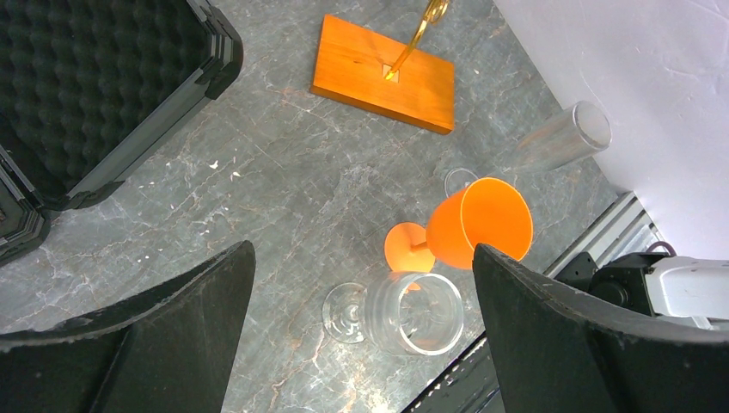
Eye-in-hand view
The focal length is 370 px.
- what depth is the point at <480, 344> at
No need to be exact.
- Roughly 49 cm.
- Please compare the point at <674, 329> and the point at <78, 40> and say which is nearer to the camera.
- Going with the point at <674, 329>.
- What's the depth of the point at <203, 65> in this frame? No need to be exact.
- The depth is 26 cm.
